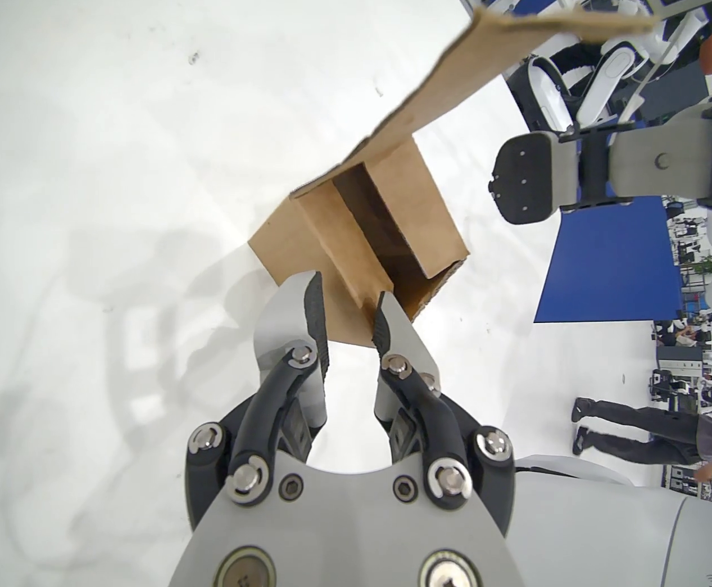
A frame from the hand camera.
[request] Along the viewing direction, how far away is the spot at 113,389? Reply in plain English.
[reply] Roughly 11.9 cm from the viewpoint.
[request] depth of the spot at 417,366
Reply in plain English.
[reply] The spot at 417,366 sits about 9.1 cm away.
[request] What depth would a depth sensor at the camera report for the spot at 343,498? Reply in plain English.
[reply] I'd estimate 5.5 cm.
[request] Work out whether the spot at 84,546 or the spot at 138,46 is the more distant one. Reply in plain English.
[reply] That's the spot at 138,46.
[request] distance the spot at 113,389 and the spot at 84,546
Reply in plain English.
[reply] I get 7.6 cm.
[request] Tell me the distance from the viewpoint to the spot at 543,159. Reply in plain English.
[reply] It's about 17.2 cm away.
